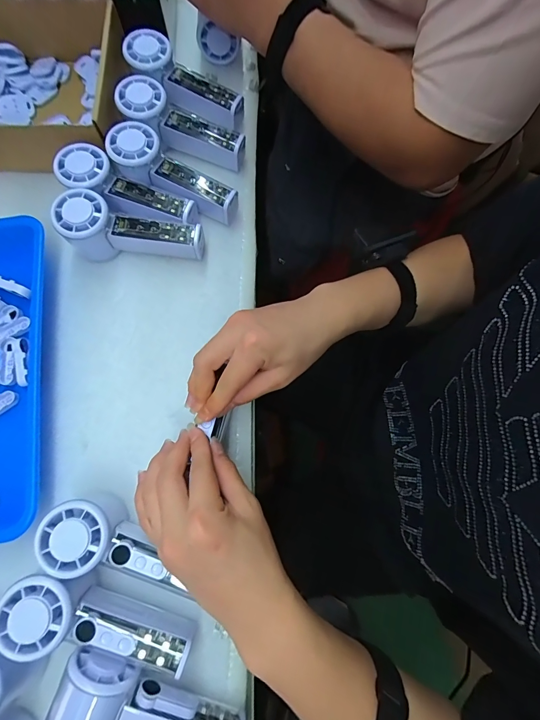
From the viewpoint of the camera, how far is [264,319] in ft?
0.917

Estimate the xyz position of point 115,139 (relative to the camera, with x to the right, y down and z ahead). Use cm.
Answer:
(-17.4, -24.8, 37.3)

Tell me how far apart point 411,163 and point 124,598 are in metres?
0.515

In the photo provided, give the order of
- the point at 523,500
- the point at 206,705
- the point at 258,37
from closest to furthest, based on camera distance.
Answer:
1. the point at 523,500
2. the point at 206,705
3. the point at 258,37

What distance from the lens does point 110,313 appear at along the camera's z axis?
386mm

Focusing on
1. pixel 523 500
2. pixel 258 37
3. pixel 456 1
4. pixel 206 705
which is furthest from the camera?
pixel 258 37

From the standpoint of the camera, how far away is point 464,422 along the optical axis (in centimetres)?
29.3

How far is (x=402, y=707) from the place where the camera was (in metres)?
0.239

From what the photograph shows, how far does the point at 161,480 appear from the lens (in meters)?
0.257

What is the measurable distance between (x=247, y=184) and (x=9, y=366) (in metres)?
0.351

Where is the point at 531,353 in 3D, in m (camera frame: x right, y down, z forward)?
(0.181, -0.004, 0.230)

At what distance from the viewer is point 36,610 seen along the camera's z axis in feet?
0.854

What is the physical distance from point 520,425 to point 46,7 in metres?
0.769

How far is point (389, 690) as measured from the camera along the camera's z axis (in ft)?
0.807

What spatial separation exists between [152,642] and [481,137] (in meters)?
0.530

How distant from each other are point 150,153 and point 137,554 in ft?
1.343

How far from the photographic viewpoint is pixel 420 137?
32.9cm

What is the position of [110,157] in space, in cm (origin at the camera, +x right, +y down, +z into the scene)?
(-17.9, -22.7, 37.1)

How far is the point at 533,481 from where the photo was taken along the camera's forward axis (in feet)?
0.713

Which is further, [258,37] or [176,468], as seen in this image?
[258,37]

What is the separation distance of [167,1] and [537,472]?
2.294 feet

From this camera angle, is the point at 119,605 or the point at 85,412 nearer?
the point at 119,605

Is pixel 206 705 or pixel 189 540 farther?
pixel 206 705
